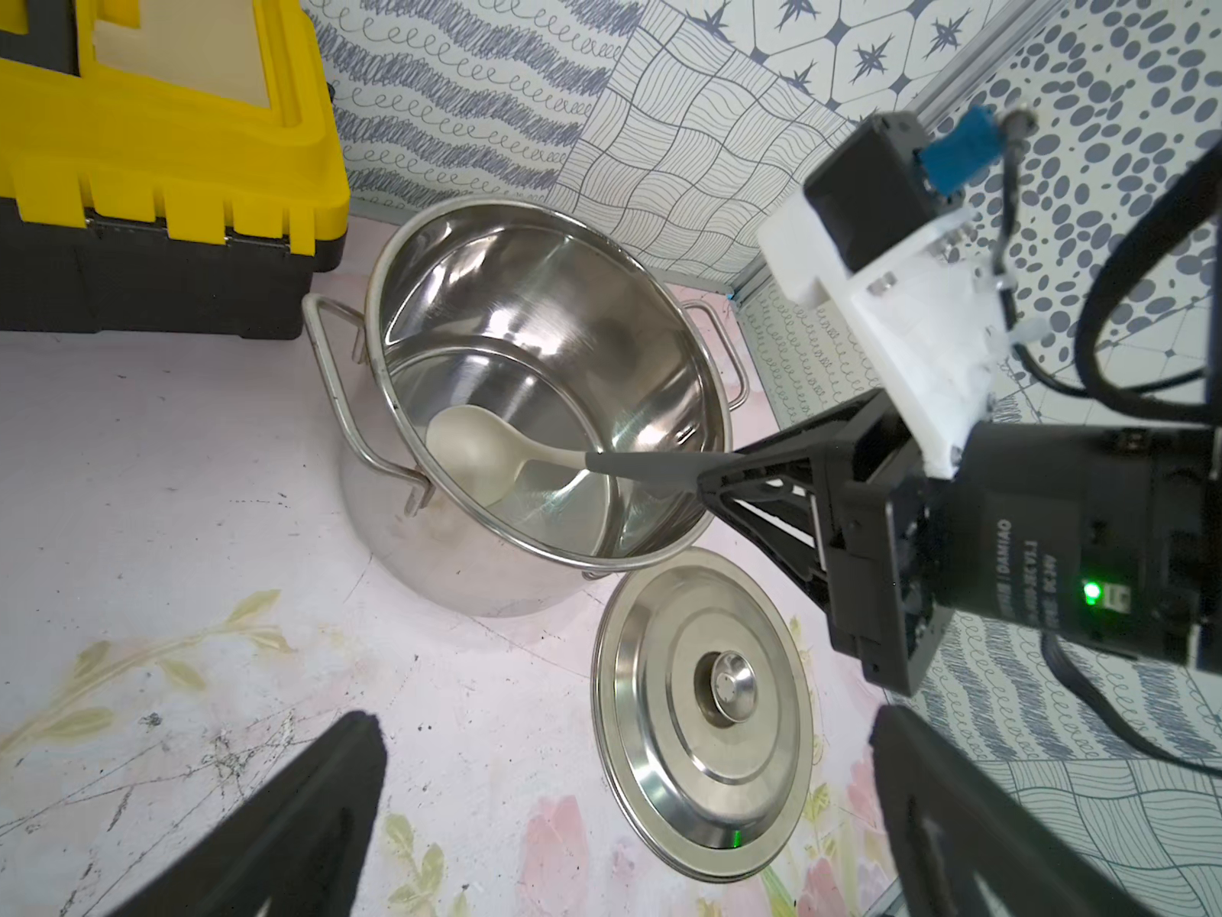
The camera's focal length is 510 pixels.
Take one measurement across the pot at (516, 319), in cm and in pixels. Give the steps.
True span ≈ 24.6 cm
Edge pixels: (452, 200), (598, 576)
Span in the image = √((598 − 452)² + (576 − 200)²) = 403 px
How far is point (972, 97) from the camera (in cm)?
61.2
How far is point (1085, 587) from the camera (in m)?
0.127
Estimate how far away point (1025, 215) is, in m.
0.572
